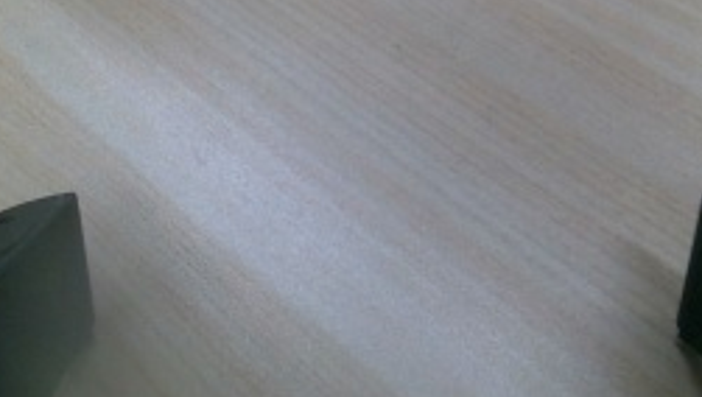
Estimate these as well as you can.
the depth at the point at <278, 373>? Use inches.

3.7

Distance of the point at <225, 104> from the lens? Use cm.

11.4

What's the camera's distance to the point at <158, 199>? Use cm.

10.5

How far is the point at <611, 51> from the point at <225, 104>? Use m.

0.077

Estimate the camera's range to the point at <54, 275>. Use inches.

2.9

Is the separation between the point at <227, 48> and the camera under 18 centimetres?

yes

